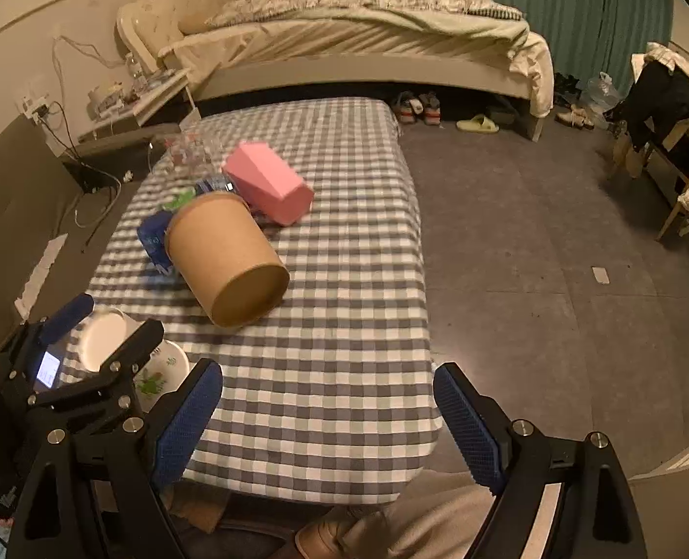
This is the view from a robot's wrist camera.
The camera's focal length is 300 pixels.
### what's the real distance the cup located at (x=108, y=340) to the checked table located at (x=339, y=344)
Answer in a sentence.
That's roughly 0.180 m.

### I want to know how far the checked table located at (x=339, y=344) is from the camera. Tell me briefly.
Looks like 0.239 m.

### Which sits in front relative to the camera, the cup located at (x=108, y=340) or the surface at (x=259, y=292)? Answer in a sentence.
That would be the cup located at (x=108, y=340).

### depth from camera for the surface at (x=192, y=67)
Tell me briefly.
1.101 m.

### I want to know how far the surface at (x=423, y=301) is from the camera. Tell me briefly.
Roughly 0.261 m from the viewpoint.

